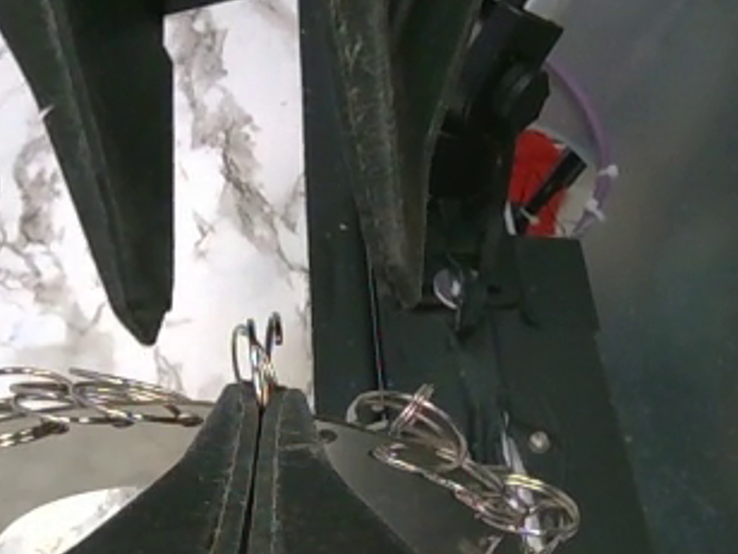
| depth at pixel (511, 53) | 45.7 cm |
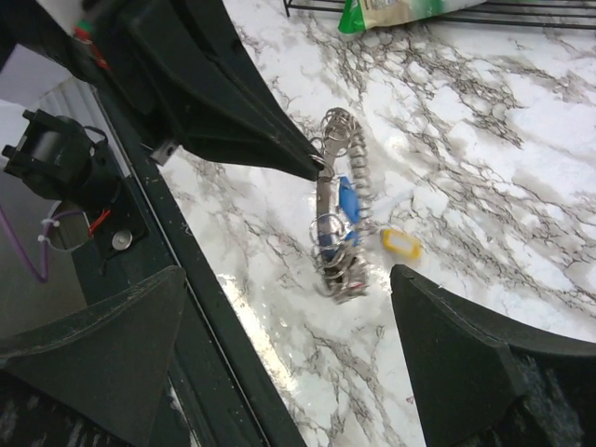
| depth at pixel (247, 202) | 47.3 cm |
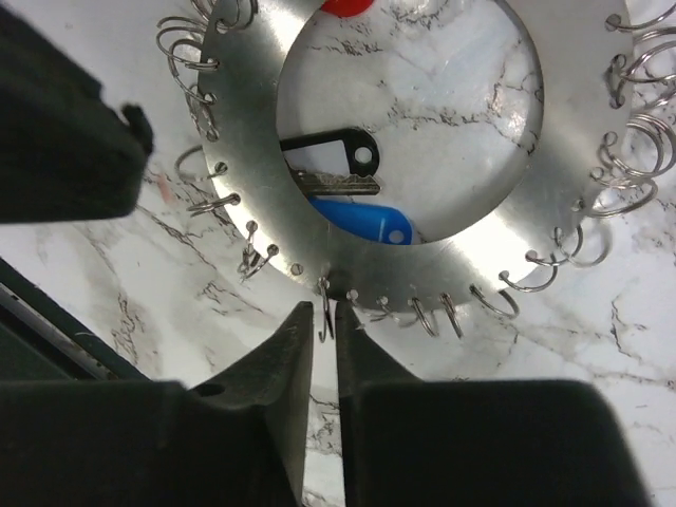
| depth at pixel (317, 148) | 15.4 cm |
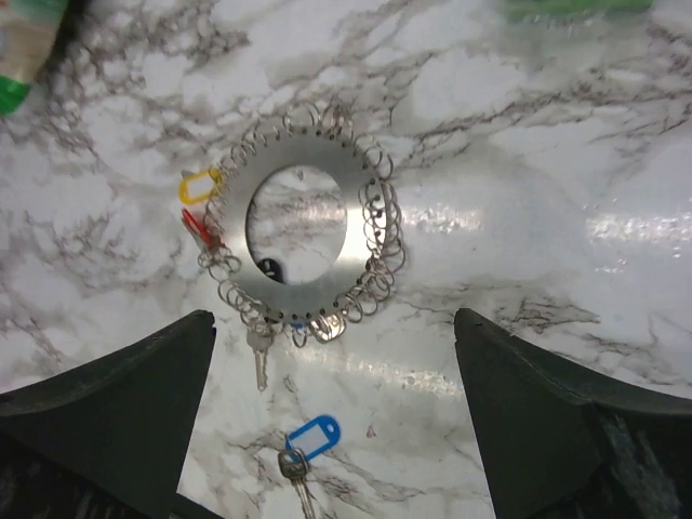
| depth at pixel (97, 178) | 41.4 cm |
